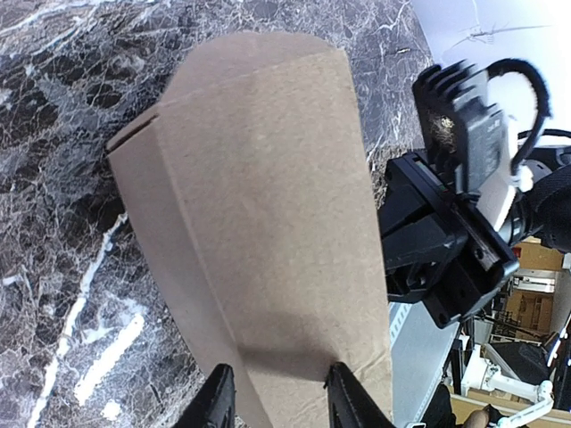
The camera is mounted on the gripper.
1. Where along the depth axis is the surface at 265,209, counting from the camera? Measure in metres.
0.075
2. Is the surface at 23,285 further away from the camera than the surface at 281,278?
Yes.
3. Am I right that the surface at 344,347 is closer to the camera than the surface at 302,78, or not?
No.
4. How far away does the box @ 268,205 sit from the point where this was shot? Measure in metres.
0.075
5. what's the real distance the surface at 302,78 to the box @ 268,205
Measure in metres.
0.034
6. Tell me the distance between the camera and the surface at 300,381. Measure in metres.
0.087
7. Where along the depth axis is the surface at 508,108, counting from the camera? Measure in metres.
0.086
